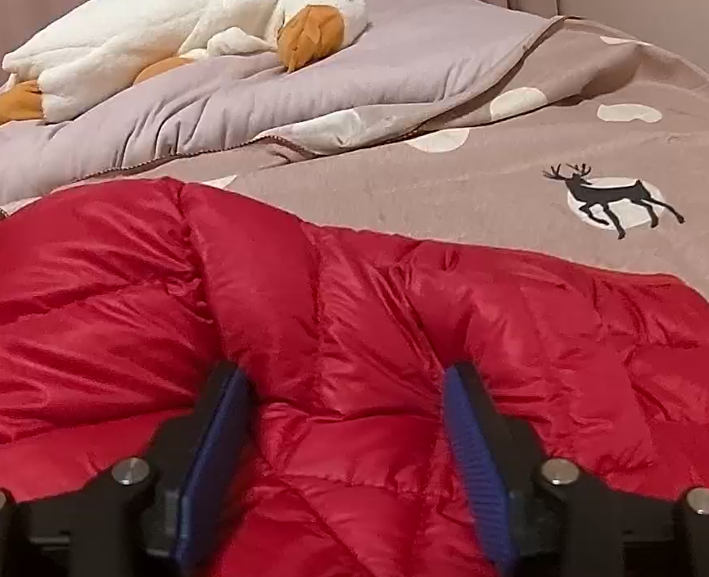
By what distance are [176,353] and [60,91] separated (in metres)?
0.679

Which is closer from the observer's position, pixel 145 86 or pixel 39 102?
pixel 145 86

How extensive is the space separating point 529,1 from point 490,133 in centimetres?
111.8

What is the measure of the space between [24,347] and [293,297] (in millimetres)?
74

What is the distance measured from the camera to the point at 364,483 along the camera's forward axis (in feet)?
0.350

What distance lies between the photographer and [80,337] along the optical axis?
11.3cm

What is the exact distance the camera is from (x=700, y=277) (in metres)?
0.222

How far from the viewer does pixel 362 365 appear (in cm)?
12.9

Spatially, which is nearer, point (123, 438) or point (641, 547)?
point (641, 547)

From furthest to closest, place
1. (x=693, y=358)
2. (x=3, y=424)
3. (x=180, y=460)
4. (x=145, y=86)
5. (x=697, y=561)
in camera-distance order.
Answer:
1. (x=145, y=86)
2. (x=693, y=358)
3. (x=3, y=424)
4. (x=180, y=460)
5. (x=697, y=561)

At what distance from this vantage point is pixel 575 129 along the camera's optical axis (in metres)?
0.395

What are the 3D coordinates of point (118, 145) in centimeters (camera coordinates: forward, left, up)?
(45.9, 24.1, 14.2)

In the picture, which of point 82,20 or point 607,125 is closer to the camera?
point 607,125

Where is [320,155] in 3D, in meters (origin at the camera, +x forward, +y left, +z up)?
(0.440, 0.030, 0.119)

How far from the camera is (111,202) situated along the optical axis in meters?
0.136

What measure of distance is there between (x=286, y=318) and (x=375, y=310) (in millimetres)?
24

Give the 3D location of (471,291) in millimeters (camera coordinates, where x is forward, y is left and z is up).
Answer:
(137, -32, -1)

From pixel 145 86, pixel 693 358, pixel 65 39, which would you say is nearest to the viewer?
pixel 693 358

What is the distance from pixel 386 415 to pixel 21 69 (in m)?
0.789

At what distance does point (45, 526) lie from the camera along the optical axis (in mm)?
66

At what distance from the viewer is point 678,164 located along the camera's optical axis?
0.317 meters

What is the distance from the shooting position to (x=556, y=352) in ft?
0.412

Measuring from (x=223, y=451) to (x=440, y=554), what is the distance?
1.90 inches
